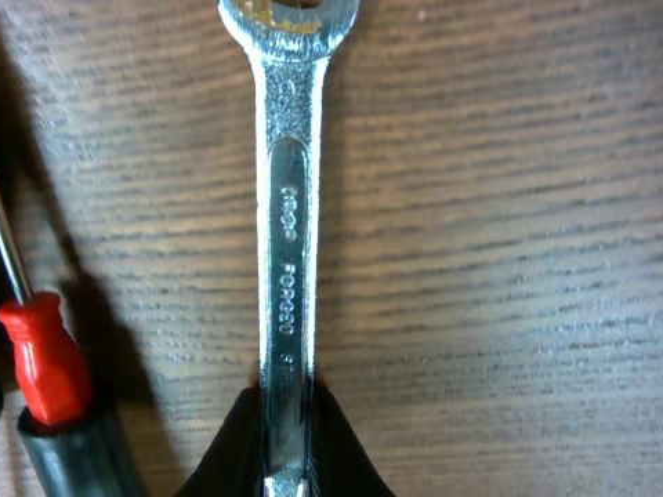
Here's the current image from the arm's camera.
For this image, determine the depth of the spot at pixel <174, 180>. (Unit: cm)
7.8 centimetres

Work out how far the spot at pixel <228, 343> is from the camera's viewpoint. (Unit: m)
0.091 metres

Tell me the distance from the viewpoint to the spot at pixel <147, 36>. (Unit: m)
0.069 metres

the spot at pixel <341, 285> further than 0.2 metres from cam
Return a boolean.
false

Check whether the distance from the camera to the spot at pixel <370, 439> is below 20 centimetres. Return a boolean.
true

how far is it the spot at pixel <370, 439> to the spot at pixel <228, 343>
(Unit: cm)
3.9 centimetres

